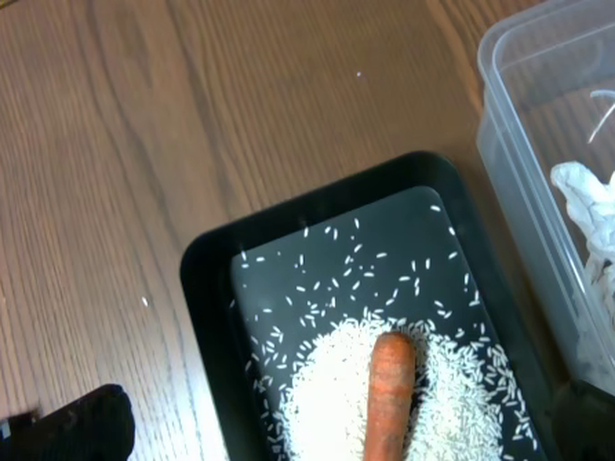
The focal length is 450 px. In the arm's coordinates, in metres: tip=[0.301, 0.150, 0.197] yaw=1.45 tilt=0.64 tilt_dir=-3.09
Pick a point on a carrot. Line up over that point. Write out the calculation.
Carrot: at (392, 367)
Going straight down, the gripper lands at: (373, 356)
Offset right in the picture ≈ 0.011 m
Offset up in the picture ≈ -0.007 m
Picture right, in the arm's axes = (cos(yaw), sin(yaw)) = (cos(1.45), sin(1.45)) = (0.121, 0.993)
Picture up, in the arm's axes = (-sin(yaw), cos(yaw)) = (-0.993, 0.121)
Move = offset right × picture right + offset up × picture up = 0.011 × (0.121, 0.993) + (-0.007) × (-0.993, 0.121) = (0.008, 0.010) m
Goal = tip + move = (0.301, 0.150) + (0.008, 0.010) = (0.309, 0.160) m
Length of the move = √(0.008² + 0.010²) = 0.013 m
Lined up before the move (within 0.02 m)? 0.013 < 0.02, so yes
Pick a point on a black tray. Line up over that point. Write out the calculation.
Black tray: at (235, 285)
Going straight down, the gripper lands at: (373, 356)
Offset right in the picture ≈ -0.099 m
Offset up in the picture ≈ 0.045 m
Picture right, in the arm's axes = (cos(yaw), sin(yaw)) = (cos(1.45), sin(1.45)) = (0.121, 0.993)
Picture up, in the arm's axes = (-sin(yaw), cos(yaw)) = (-0.993, 0.121)
Move = offset right × picture right + offset up × picture up = -0.099 × (0.121, 0.993) + 0.045 × (-0.993, 0.121) = (-0.057, -0.093) m
Goal = tip + move = (0.301, 0.150) + (-0.057, -0.093) = (0.244, 0.057) m
Length of the move = √((-0.057)² + (-0.093)²) = 0.109 m
Lined up before the move (within 0.02 m)? 0.109 ≥ 0.02, so no
